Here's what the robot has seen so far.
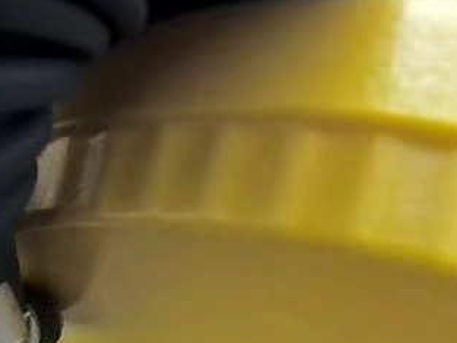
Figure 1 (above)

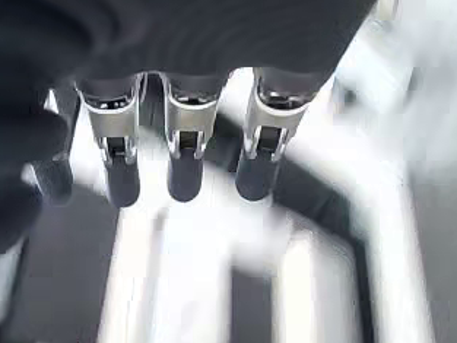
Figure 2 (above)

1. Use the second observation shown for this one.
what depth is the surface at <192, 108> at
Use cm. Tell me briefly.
The surface at <192, 108> sits about 14.7 cm away.
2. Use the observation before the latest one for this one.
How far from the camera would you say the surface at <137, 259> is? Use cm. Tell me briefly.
Looks like 9.1 cm.
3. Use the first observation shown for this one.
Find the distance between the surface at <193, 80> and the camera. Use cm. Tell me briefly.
Estimated at 8.1 cm.
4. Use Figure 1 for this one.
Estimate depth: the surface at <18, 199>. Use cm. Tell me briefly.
It's roughly 7.3 cm from the lens.
